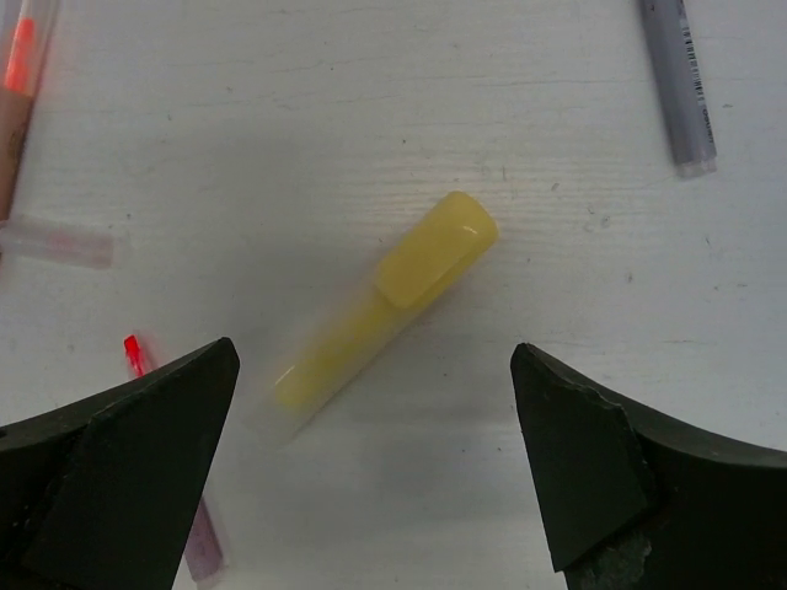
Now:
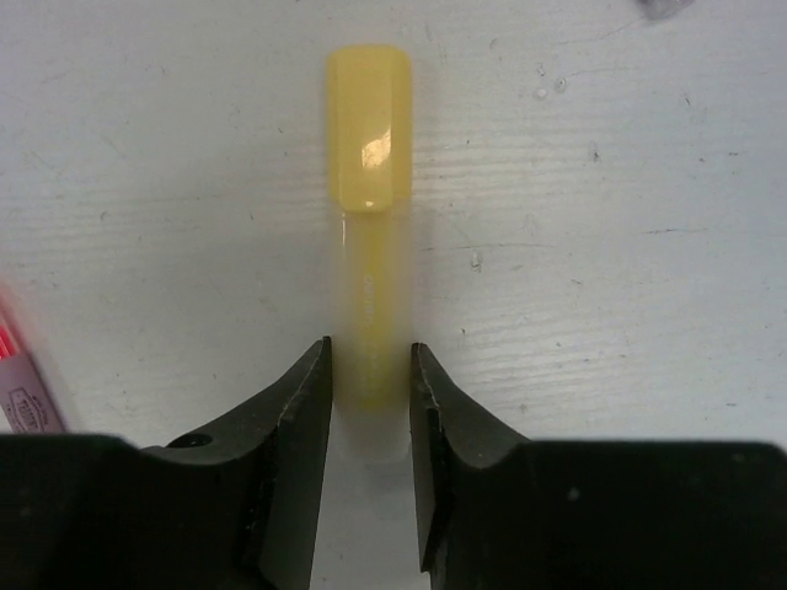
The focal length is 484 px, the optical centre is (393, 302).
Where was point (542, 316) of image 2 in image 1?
hidden
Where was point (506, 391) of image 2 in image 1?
hidden
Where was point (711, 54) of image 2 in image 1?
[728, 207]
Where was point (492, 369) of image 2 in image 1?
hidden
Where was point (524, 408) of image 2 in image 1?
hidden
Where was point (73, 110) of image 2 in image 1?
[222, 212]
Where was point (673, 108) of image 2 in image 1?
[695, 246]
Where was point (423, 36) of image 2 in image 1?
[500, 176]
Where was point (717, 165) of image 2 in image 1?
[728, 293]
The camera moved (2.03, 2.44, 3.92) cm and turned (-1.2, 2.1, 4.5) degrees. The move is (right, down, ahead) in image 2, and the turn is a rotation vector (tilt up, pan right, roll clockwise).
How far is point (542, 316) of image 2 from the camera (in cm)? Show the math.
In image 1: hidden, so can't triangulate
Depth by eye ≈ 15.1 cm
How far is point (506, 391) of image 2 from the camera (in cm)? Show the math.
In image 1: hidden, so can't triangulate
Depth by eye ≈ 15.4 cm
